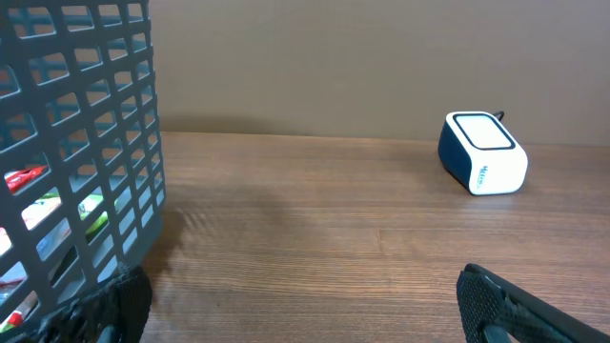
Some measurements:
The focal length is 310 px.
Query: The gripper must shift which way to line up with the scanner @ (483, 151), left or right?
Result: Right
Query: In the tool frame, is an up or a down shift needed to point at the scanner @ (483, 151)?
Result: Down
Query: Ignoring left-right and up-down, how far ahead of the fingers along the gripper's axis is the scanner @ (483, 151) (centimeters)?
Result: About 33.5 centimeters
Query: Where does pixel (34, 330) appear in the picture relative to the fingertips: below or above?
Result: Below
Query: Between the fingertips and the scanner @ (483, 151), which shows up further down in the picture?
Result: The fingertips
